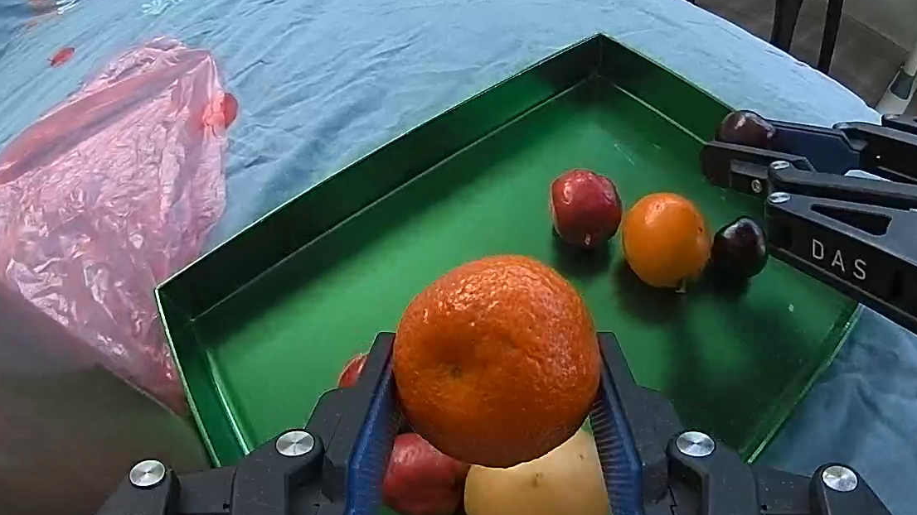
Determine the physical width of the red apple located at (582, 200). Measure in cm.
approximately 3.3 cm
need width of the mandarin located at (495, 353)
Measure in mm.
approximately 41 mm
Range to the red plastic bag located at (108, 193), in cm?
approximately 27.6 cm
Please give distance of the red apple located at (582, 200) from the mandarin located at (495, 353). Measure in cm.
approximately 14.2 cm
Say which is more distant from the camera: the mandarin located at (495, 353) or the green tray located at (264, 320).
the green tray
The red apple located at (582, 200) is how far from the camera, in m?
approximately 0.222 m
